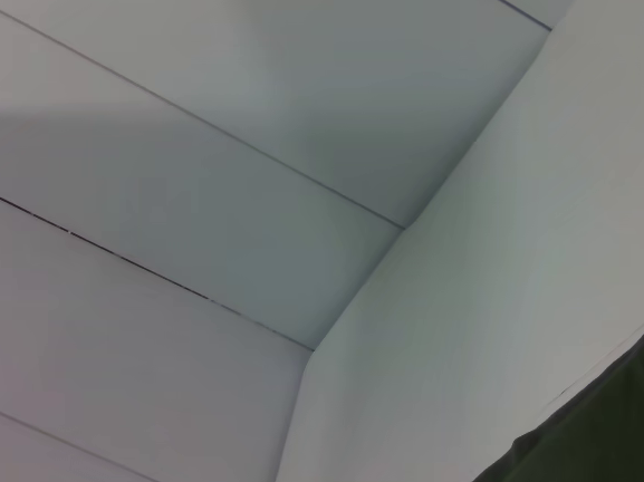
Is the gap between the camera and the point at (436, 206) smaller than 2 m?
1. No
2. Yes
2. Yes
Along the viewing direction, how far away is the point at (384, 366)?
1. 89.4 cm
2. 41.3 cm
1. 89.4 cm
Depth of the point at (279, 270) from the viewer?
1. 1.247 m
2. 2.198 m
1. 1.247 m
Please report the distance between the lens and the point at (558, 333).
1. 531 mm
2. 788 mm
1. 531 mm
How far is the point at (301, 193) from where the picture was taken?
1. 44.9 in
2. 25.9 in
1. 44.9 in
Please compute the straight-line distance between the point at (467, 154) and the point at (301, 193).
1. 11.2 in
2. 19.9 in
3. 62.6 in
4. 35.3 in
1. 11.2 in
